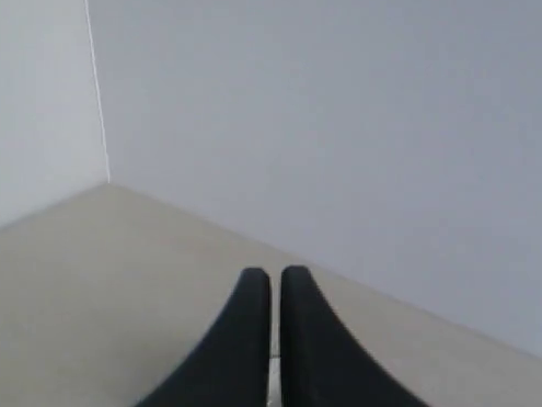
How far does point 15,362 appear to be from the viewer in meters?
0.693

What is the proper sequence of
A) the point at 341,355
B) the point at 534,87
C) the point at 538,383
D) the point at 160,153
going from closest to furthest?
the point at 341,355 < the point at 534,87 < the point at 538,383 < the point at 160,153

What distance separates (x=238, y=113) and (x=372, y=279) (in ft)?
1.060

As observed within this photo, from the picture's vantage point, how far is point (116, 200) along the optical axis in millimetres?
1061

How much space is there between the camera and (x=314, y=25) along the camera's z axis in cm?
68.4

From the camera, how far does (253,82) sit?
0.781 meters

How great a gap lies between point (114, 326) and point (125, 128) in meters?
0.391

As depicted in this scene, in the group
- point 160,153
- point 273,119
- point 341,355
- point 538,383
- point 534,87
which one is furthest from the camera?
point 160,153

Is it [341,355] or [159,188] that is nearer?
[341,355]

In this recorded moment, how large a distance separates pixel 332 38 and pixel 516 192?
293 millimetres

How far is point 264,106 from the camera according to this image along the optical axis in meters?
0.789

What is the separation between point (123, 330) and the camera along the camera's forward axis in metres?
0.746

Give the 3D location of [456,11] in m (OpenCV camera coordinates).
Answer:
(0.204, -0.212, 0.582)

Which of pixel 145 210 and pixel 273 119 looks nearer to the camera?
pixel 273 119

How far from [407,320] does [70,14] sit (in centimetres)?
72.0

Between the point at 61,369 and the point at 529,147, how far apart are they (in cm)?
61.2

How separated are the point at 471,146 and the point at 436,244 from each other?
0.152 meters

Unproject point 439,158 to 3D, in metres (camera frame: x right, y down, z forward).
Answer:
(0.212, -0.057, 0.674)

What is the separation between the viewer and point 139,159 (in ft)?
3.302

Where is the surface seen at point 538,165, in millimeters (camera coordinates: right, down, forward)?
(304, -44, 612)

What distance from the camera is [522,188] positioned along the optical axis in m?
0.634

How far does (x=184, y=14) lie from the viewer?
0.796 metres

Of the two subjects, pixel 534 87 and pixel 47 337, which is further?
pixel 47 337
